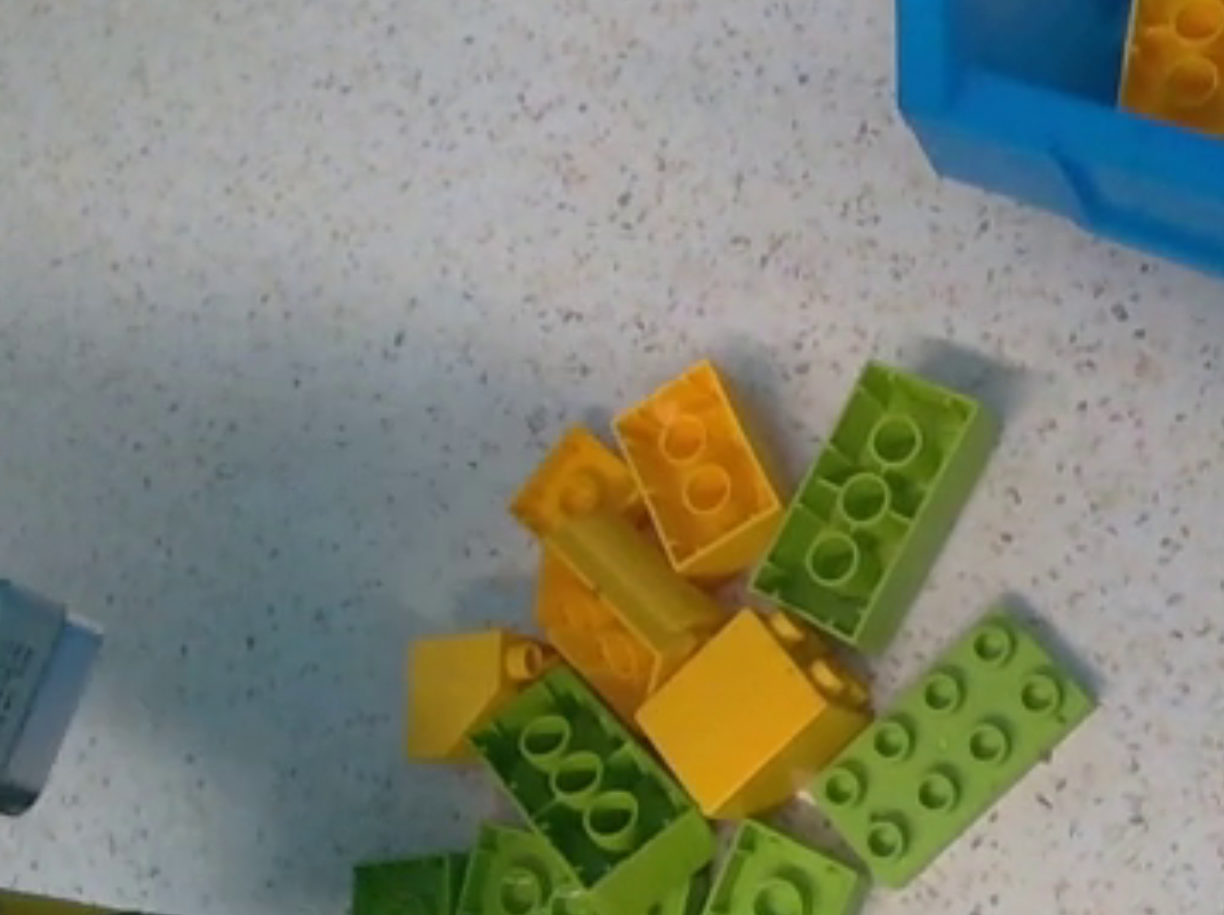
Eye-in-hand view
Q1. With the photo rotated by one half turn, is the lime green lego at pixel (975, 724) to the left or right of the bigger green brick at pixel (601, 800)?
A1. Left

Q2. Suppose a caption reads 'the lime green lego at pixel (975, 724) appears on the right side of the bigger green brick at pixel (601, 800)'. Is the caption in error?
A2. No

